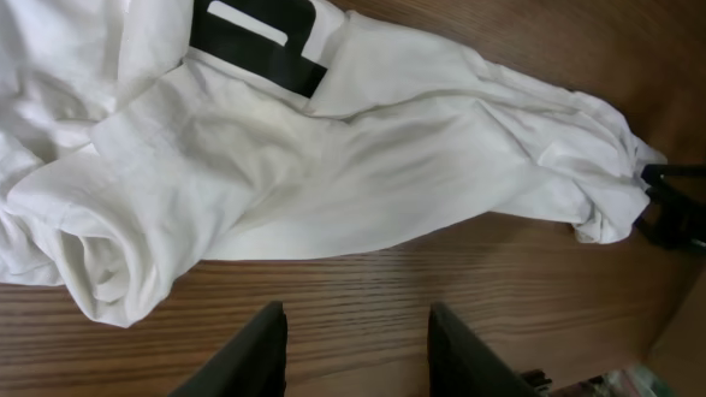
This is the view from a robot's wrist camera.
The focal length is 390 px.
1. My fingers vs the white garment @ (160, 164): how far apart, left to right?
8.7 cm left
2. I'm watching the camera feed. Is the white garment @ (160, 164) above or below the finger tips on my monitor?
above
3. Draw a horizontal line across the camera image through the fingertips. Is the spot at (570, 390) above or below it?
below
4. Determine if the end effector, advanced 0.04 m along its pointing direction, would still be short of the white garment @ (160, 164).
yes
